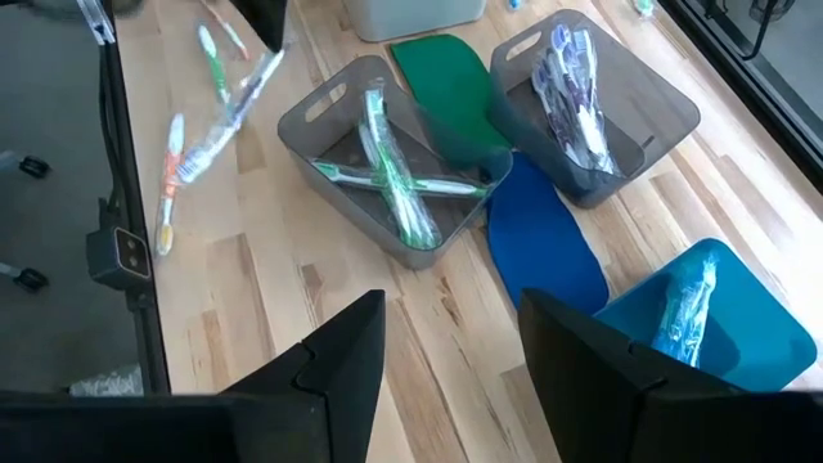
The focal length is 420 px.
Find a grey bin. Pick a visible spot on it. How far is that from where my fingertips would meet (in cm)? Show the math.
Where the fingertips would meet: at (459, 302), depth ≈ 10.9 cm
Grey bin: at (650, 113), depth ≈ 46.5 cm
Ahead = object depth - fingertip depth = 46.5 - 10.9 = 35.6 cm
Right of the fingertips ≈ 24.8 cm
Down from the fingertips ≈ -15.0 cm
Distance = sqrt(ahead^2 + right^2 + down^2) = sqrt(35.6^2 + 24.8^2 + (-15.0)^2) = 45.9 cm
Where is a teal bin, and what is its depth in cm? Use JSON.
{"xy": [759, 351], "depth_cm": 38.6}
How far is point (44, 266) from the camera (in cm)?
123.2
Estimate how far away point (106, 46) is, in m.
0.52
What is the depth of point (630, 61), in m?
0.45
